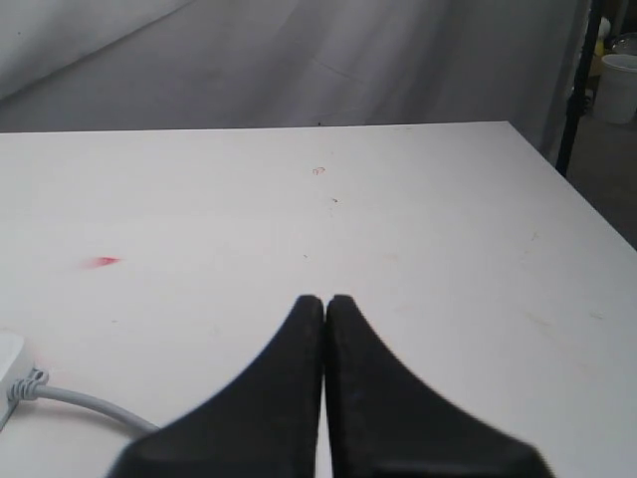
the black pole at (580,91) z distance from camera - 91.0 cm.
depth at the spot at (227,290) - 39.6 cm.
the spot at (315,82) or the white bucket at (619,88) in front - The spot at (315,82).
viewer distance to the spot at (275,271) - 41.7 cm.
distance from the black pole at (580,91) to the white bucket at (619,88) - 194.4 cm.
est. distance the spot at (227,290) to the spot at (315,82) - 63.9 cm.
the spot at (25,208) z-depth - 49.7 cm.
